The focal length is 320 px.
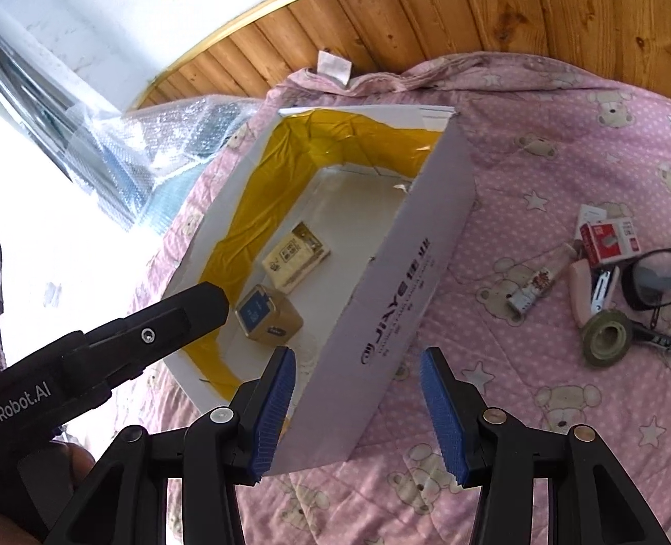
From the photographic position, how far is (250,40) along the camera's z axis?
477 mm

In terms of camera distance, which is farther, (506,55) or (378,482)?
(506,55)

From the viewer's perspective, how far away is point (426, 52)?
0.37m

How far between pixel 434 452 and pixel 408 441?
0.03 metres

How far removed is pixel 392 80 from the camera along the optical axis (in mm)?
406

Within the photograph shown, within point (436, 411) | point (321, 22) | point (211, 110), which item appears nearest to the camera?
point (436, 411)

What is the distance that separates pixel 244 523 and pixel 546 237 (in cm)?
45.6

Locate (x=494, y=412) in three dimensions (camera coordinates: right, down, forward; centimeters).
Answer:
(4.4, 3.9, 7.4)

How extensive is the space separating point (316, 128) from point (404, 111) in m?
0.13

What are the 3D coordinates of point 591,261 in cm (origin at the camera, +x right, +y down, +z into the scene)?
(20.8, -0.9, 19.7)

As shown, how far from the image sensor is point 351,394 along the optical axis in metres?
0.22

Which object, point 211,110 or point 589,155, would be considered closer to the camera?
point 589,155

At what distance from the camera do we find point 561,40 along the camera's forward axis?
0.750ft

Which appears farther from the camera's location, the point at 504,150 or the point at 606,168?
the point at 504,150

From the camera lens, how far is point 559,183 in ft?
0.87

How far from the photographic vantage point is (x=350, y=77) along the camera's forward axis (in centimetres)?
46.3

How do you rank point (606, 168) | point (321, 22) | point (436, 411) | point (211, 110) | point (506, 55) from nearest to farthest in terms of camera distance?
point (436, 411)
point (606, 168)
point (506, 55)
point (321, 22)
point (211, 110)

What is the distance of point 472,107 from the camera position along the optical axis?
344mm

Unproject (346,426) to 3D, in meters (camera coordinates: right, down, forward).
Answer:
(0.008, 0.124, 0.235)

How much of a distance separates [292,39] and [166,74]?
503 mm

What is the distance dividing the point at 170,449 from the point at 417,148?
0.31m

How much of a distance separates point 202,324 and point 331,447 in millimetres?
171

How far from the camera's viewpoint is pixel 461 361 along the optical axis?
0.829ft
